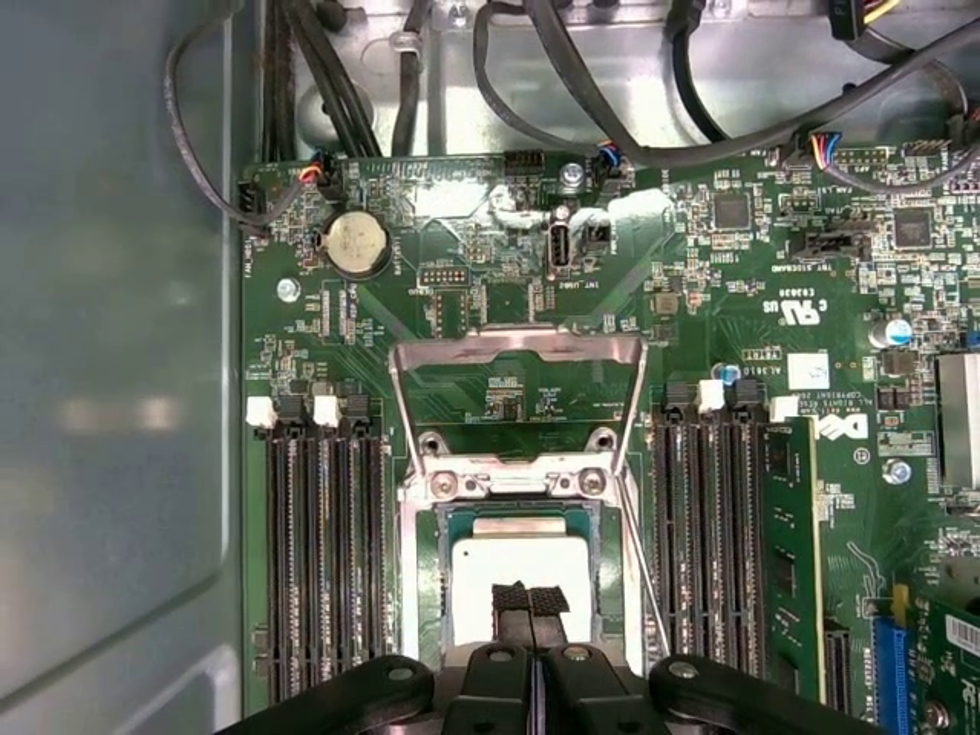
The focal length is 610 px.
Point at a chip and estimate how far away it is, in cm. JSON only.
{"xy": [913, 221], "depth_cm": 19.5}
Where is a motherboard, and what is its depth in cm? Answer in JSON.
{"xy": [671, 397], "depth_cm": 18.5}
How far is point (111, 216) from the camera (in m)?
0.139
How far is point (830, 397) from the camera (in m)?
0.194
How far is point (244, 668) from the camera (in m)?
0.195
